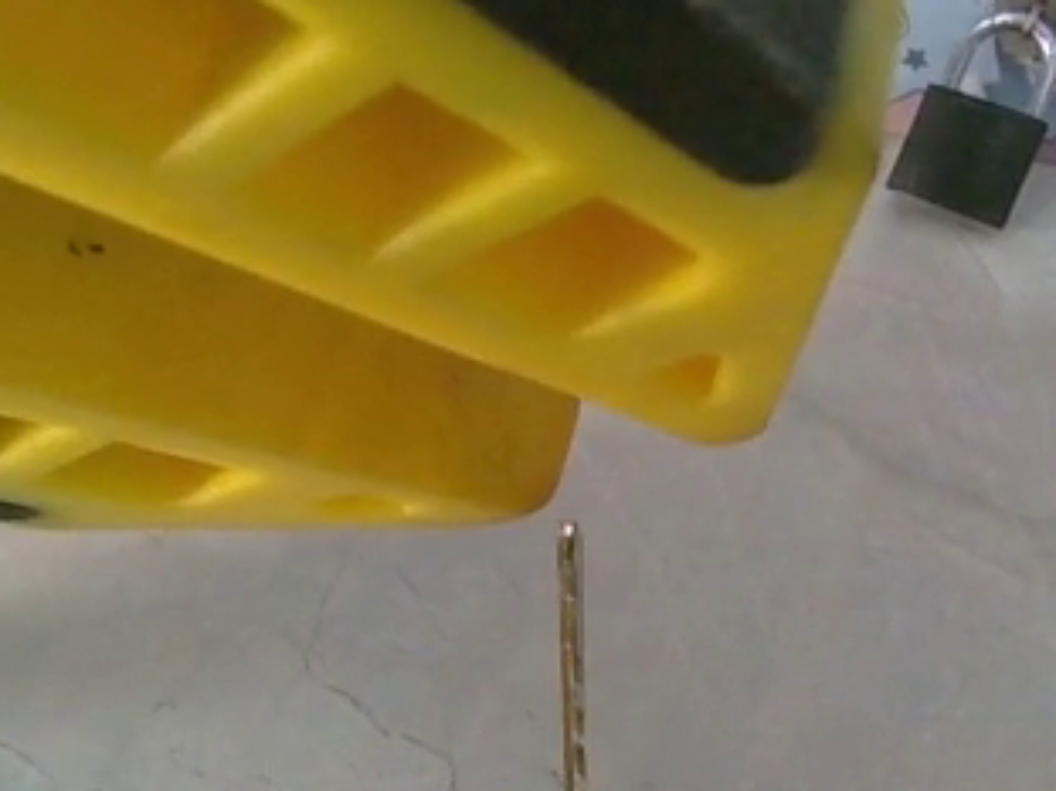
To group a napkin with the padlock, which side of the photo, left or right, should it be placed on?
right
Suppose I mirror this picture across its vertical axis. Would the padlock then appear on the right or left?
left
